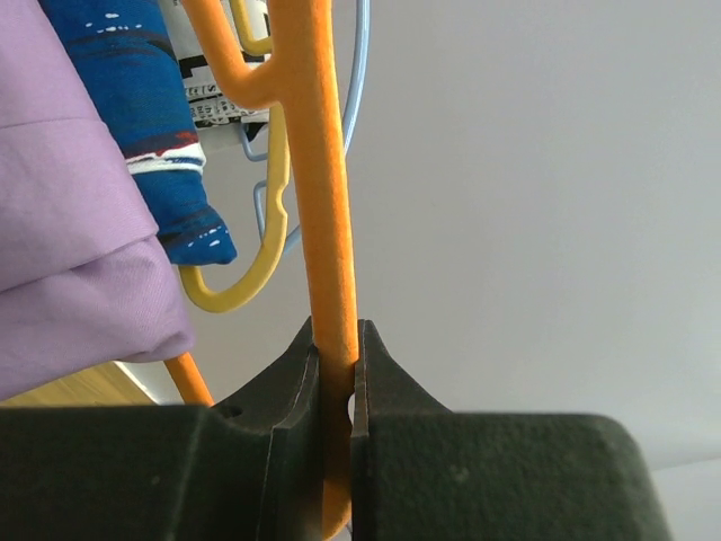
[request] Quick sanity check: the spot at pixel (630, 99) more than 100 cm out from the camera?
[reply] No.
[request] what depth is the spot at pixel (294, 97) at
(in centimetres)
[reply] Depth: 8.5 cm.
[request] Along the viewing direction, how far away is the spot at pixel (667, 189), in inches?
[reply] 21.0 in or so.
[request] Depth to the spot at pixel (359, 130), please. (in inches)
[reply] Close to 18.9 in.
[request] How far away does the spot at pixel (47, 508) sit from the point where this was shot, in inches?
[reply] The spot at pixel (47, 508) sits about 1.2 in away.
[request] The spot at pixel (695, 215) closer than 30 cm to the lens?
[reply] No.
